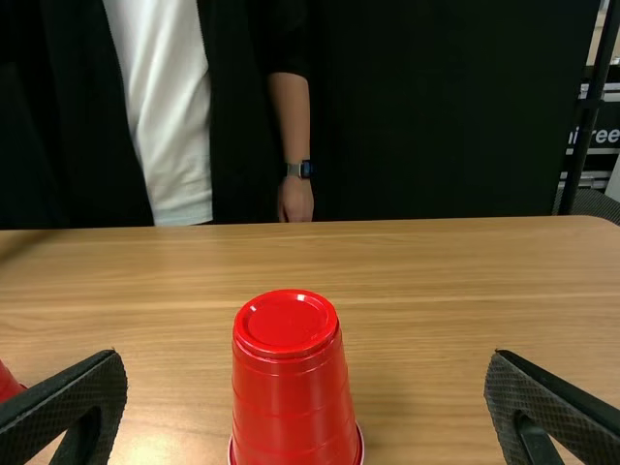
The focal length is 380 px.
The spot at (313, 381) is 9 cm above the table.
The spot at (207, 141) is 13 cm above the table.
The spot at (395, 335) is 0 cm above the table.
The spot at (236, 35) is 29 cm above the table.
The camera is 25 cm above the table.
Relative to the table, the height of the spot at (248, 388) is 8 cm.
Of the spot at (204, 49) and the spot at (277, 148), the spot at (277, 148) is lower.
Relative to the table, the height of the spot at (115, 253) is 0 cm.
